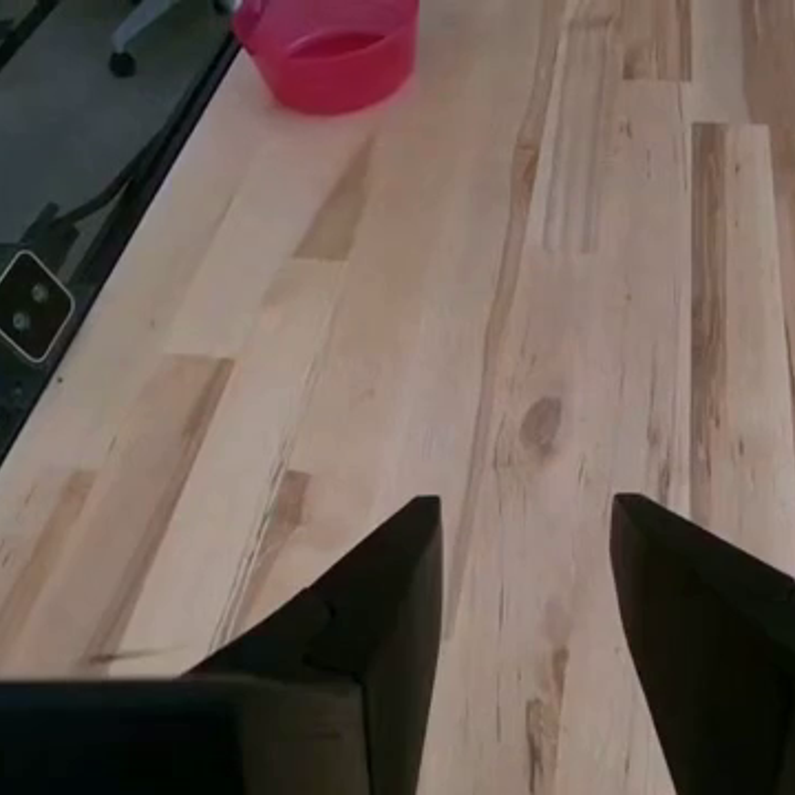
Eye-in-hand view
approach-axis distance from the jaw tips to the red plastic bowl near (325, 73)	0.39 m
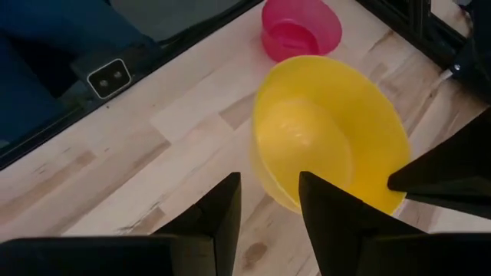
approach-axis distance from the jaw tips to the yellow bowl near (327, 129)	0.10 m
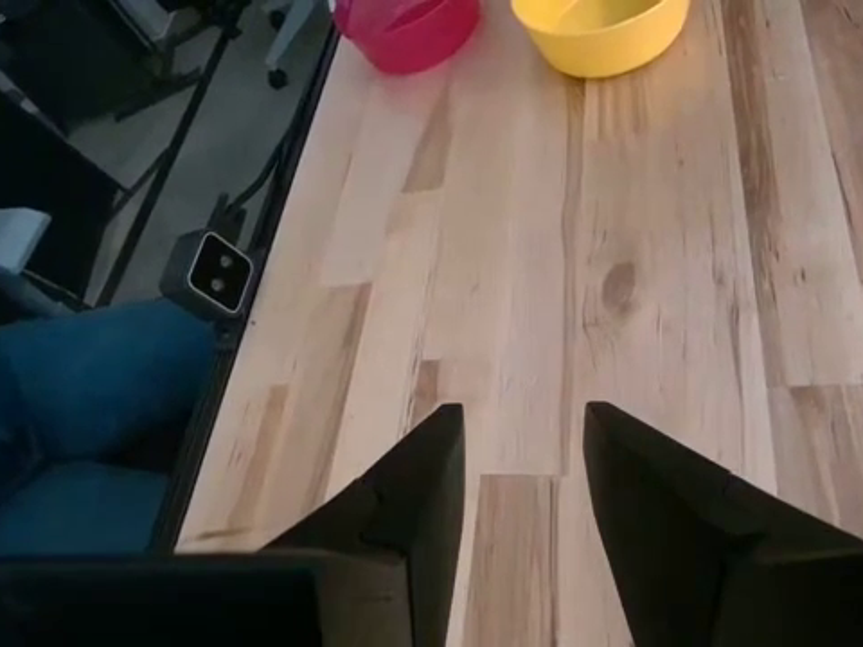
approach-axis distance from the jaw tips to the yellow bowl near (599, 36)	0.31 m
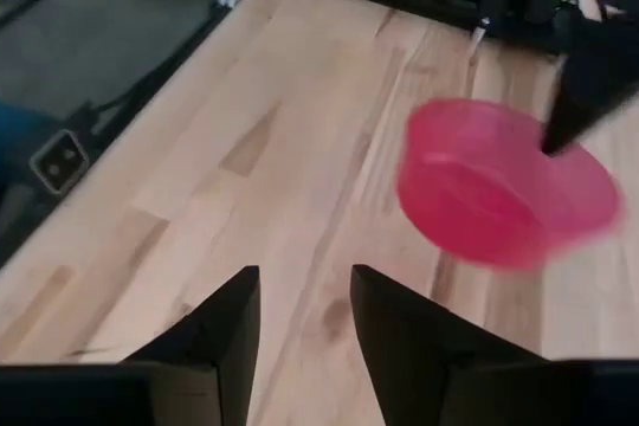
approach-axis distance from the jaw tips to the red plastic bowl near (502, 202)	0.12 m
